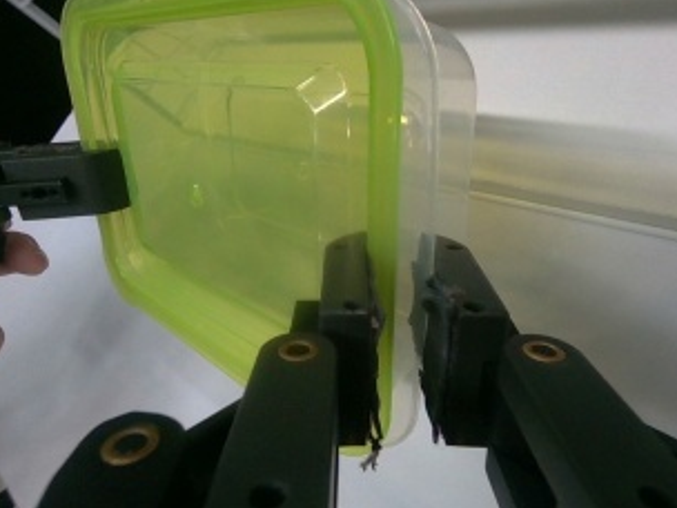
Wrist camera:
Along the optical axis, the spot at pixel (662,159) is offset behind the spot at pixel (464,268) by 7.2 cm.
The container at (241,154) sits 16.4 cm from the camera.
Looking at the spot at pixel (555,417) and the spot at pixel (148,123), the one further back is the spot at pixel (148,123).
